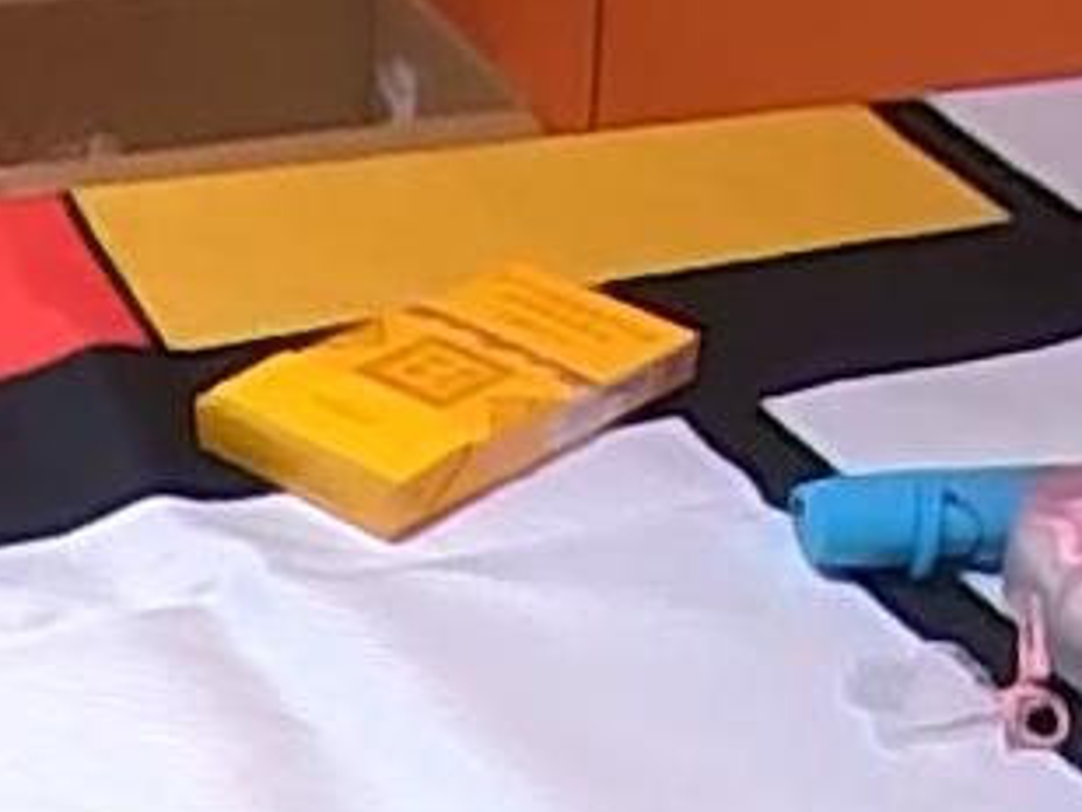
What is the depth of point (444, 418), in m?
0.483
